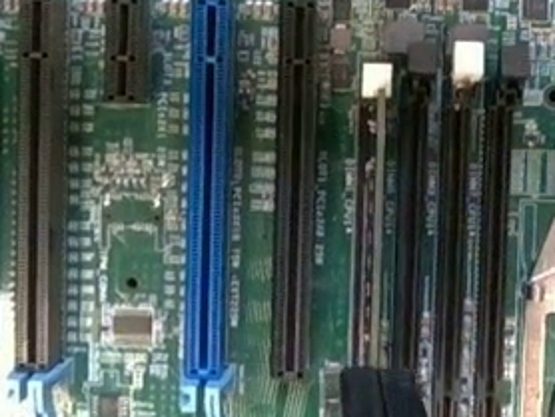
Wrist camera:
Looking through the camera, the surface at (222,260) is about 7.5 in away.
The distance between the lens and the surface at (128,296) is 7.8 in.
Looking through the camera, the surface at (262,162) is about 7.6 in away.
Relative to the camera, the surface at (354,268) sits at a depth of 7.6 in.
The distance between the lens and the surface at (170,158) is 7.7 in.
